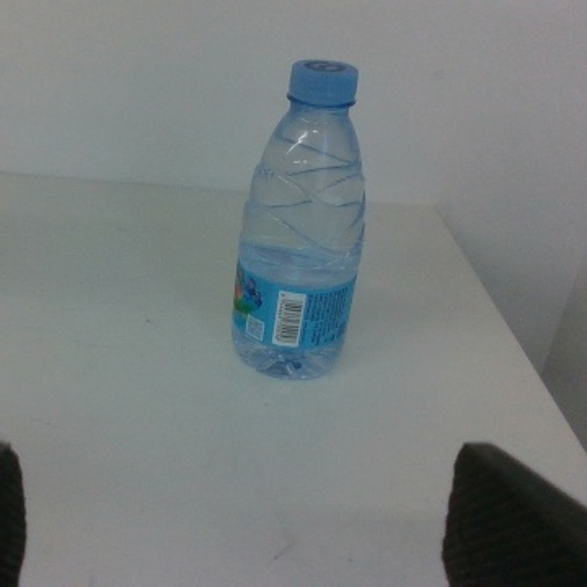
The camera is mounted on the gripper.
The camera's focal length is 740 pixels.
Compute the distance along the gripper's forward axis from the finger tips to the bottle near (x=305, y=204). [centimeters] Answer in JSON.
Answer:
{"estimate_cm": 25.9}
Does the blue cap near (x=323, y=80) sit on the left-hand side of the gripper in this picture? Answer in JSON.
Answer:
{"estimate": false}
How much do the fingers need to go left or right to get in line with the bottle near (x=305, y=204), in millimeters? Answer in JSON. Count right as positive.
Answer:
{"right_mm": 44}
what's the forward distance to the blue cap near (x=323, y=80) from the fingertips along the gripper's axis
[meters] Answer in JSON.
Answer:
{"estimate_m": 0.262}
